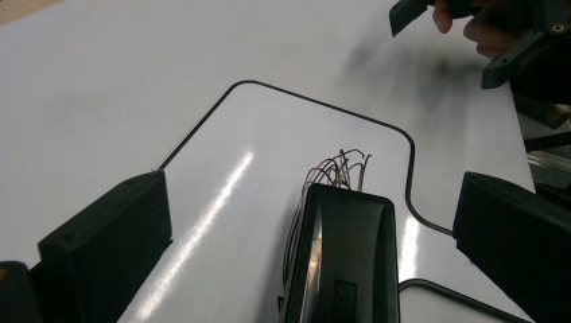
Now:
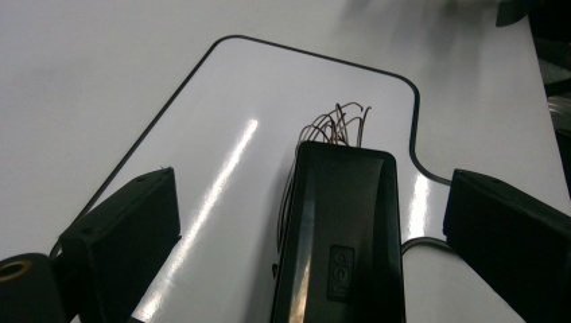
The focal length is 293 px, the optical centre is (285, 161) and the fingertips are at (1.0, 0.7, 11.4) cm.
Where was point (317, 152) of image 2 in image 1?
[324, 194]
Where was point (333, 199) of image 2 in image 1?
[338, 238]
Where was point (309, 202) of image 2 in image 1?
[316, 239]
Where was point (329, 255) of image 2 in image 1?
[334, 289]
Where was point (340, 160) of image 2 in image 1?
[344, 202]
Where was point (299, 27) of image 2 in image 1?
[308, 77]
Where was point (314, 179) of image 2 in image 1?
[321, 218]
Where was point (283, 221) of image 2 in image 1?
[292, 254]
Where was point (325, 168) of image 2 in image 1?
[331, 209]
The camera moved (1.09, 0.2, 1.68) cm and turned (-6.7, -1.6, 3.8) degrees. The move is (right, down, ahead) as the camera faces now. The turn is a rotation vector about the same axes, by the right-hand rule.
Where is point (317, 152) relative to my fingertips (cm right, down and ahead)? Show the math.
In image 1: (324, 194)
Lens distortion: small
Without the rotation = (324, 194) rotated by (6.7, 1.6, -3.8) degrees = (333, 157)
Parallax in x = 333 - 317 = 16 px
Pixels from centre = 333 - 285 = 48 px
Depth = (focal length * move right - pixels from centre * move ahead) / parallax = (293 * 1.09 - 48 * 1.68) / 16 = (319.37 - 80.64) / 16 = 238.73 / 16 = 14.9 cm
Right of the camera = (x - centre x) * depth / focal length = (317 - 285) * 14.9 / 293 = 1.6 cm
Down from the camera = (y - centre y) * depth / focal length = (152 - 161) * 14.9 / 293 = -0.5 cm
Offset = (right, down, depth) - fingertips = (1.6, -0.5, 14.9) - (1.0, 0.7, 11.4) = (0.6, -1.2, 3.5) cm
Is that point where the fingertips would close? no
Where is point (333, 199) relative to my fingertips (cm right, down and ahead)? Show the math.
In image 1: (338, 238)
Lens distortion: small
Without the rotation = (338, 238) rotated by (6.7, 1.6, -3.8) degrees = (349, 199)
Parallax in x = 349 - 333 = 16 px
Pixels from centre = 349 - 285 = 64 px
Depth = (focal length * move right - pixels from centre * move ahead) / parallax = (293 * 1.09 - 64 * 1.68) / 16 = (319.37 - 107.52) / 16 = 211.85 / 16 = 13.2 cm
Right of the camera = (x - centre x) * depth / focal length = (333 - 285) * 13.2 / 293 = 2.2 cm
Down from the camera = (y - centre y) * depth / focal length = (199 - 161) * 13.2 / 293 = 1.7 cm
Offset = (right, down, depth) - fingertips = (2.2, 1.7, 13.2) - (1.0, 0.7, 11.4) = (1.2, 1.0, 1.8) cm
Is that point where the fingertips would close? maybe
